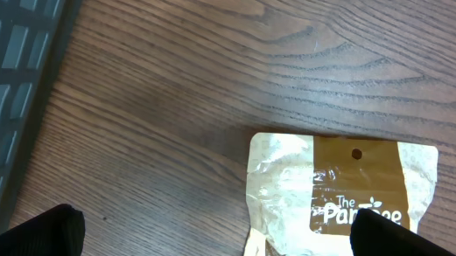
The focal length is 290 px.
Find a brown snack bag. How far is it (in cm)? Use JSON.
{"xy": [320, 177], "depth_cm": 19.0}
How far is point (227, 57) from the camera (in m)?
0.227
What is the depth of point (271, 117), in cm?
23.0
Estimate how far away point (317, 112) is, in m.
0.227
